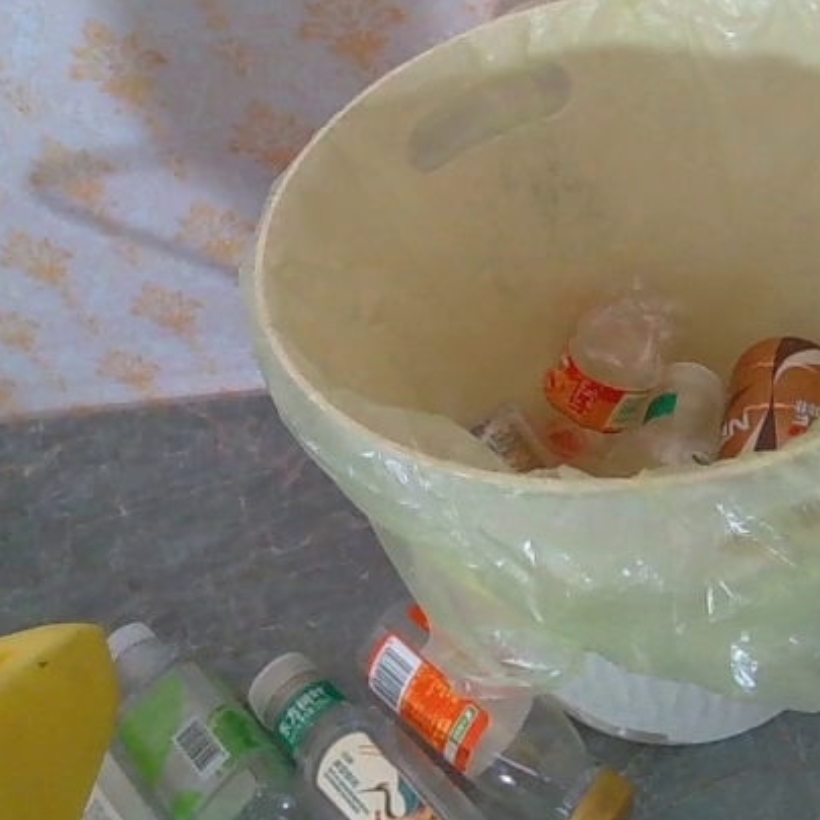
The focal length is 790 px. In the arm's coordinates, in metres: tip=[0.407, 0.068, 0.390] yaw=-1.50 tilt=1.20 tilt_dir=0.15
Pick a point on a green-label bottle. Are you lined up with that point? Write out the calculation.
Green-label bottle: at (183, 746)
Spot straight below the gripper: below the picture
Offset right in the picture ≈ -0.243 m
Offset up in the picture ≈ 0.096 m
Picture right, in the arm's axes = (cos(yaw), sin(yaw)) = (cos(-1.50), sin(-1.50)) = (0.071, -0.997)
Picture up, in the arm's axes = (-sin(yaw), cos(yaw)) = (0.997, 0.071)
Move = offset right × picture right + offset up × picture up = -0.243 × (0.071, -0.997) + 0.096 × (0.997, 0.071) = (0.078, 0.249) m
New position = tip + move = (0.407, 0.068) + (0.078, 0.249) = (0.485, 0.317) m
Length of the move = √(0.078² + 0.249²) = 0.261 m
Lined up (within 0.02 m)? 0.261 ≥ 0.02, so no
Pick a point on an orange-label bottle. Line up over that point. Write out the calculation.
Orange-label bottle: at (480, 723)
Spot straight below the gripper: below the picture
Offset right in the picture ≈ -0.081 m
Offset up in the picture ≈ 0.098 m
Picture right, in the arm's axes = (cos(yaw), sin(yaw)) = (cos(-1.50), sin(-1.50)) = (0.071, -0.997)
Picture up, in the arm's axes = (-sin(yaw), cos(yaw)) = (0.997, 0.071)
Move = offset right × picture right + offset up × picture up = -0.081 × (0.071, -0.997) + 0.098 × (0.997, 0.071) = (0.092, 0.088) m
New position = tip + move = (0.407, 0.068) + (0.092, 0.088) = (0.499, 0.156) m
Length of the move = √(0.092² + 0.088²) = 0.127 m
Lined up already (within 0.02 m)? 0.127 ≥ 0.02, so no
